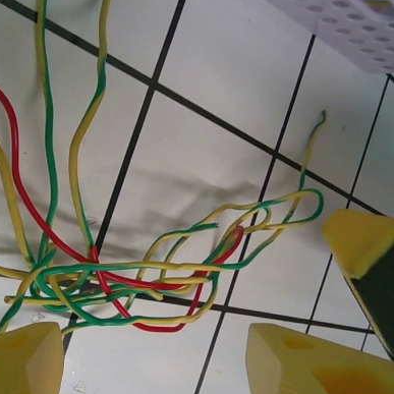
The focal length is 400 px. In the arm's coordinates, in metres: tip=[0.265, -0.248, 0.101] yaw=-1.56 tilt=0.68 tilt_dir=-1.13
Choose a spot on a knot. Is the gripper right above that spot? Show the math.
Knot: pixel (132, 289)
Where the gripper would land: (22, 243)
Error right in the image ≈ 0.046 m
Error up in the image ≈ -0.027 m
Image right, in the arm's axes = (cos(yaw), sin(yaw)) = (cos(-1.56), sin(-1.56)) = (0.011, -1.000)
Image up, in the arm's axes = (-sin(yaw), cos(yaw)) = (1.000, 0.011)
Move = error right * image right + error up * image up = 0.046 * (0.011, -1.000) + (-0.027) * (1.000, 0.011) = (-0.026, -0.046) m
New position = tip + move = (0.265, -0.248) + (-0.026, -0.046) = (0.239, -0.294) m
Length of the move = sqrt((-0.026)^2 + (-0.046)^2) = 0.053 m
Lined up (within 0.02 m)? 0.053 >= 0.02, so no
